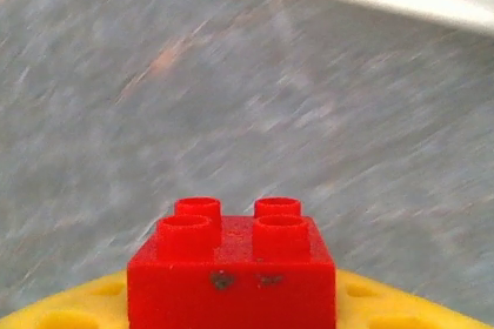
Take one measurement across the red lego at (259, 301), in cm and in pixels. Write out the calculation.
Physical size: about 3.0 cm
Edges: (128, 301), (334, 301)
Apparent size = 334 - 128 = 206 px
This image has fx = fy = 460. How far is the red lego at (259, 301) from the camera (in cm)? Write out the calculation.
Depth = focal length * physical size / apparent size = 460 * 3.0 / 206 = 6.7 cm
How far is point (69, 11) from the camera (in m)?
0.253
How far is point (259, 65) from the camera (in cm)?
22.2
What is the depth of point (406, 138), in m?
0.199
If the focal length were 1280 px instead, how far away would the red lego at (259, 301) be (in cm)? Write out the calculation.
Depth = focal length * physical size / apparent size = 1280 * 3.0 / 206 = 18.6 cm
